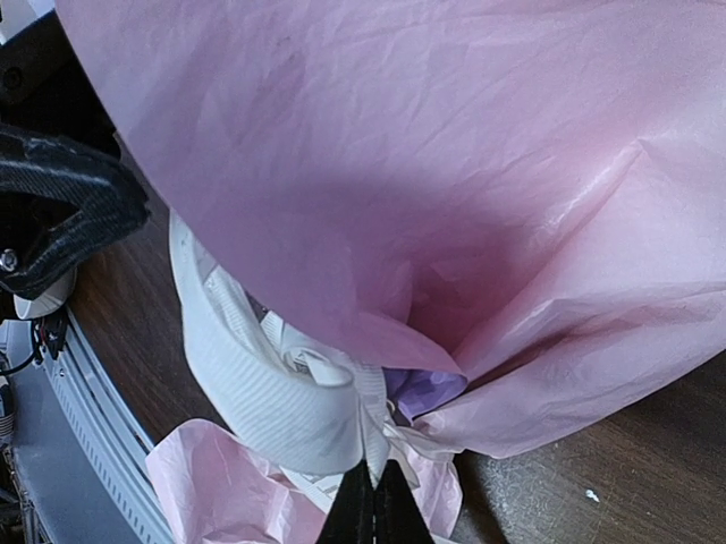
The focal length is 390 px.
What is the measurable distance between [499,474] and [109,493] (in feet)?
1.293

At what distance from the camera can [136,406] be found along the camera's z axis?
28.1 centimetres

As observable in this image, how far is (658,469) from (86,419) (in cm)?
49.3

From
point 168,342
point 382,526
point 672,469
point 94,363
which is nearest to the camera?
point 382,526

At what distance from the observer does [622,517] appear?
128 millimetres

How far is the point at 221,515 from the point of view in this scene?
4.97 inches

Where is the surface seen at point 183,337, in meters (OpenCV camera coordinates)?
(-0.136, 0.050, 0.258)

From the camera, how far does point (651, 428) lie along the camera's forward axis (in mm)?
131

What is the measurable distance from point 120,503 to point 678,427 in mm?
459

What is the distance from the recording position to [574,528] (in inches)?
5.42

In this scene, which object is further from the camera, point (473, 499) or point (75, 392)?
point (75, 392)

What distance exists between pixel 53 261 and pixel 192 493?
102 millimetres

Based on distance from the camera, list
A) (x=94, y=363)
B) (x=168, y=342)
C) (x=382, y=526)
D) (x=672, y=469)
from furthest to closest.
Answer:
(x=94, y=363)
(x=168, y=342)
(x=672, y=469)
(x=382, y=526)

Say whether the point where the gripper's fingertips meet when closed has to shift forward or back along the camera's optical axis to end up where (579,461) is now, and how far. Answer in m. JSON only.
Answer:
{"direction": "forward", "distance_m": 0.051}

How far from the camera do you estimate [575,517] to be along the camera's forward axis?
13.9cm

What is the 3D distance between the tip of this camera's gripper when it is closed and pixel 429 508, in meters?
0.074

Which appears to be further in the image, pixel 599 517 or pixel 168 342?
pixel 168 342

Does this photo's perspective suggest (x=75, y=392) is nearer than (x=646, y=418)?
No

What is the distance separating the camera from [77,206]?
0.059m

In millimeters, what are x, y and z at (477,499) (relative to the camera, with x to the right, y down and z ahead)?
(53, 113, 161)

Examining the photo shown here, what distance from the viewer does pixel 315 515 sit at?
0.457 ft

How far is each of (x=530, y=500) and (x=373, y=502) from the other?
125 millimetres

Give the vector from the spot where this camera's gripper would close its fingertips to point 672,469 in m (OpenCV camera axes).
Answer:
(0.139, 0.038, 0.030)

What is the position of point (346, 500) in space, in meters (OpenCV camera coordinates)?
(-0.005, 0.048, 0.071)

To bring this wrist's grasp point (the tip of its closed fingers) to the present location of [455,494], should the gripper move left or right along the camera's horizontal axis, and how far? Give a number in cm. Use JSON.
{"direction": "right", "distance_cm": 3.8}

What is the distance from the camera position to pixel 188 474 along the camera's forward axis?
0.119 meters

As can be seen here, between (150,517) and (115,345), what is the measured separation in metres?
0.167
